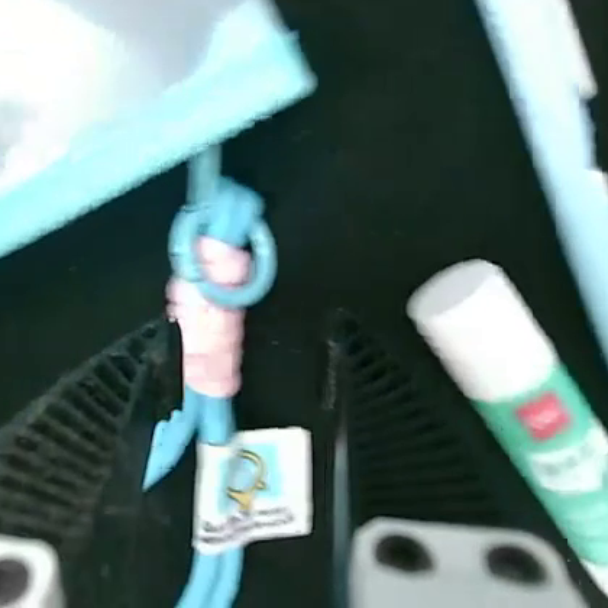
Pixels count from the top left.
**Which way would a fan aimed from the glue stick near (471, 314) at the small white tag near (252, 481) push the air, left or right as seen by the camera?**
left

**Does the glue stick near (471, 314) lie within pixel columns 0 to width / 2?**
no

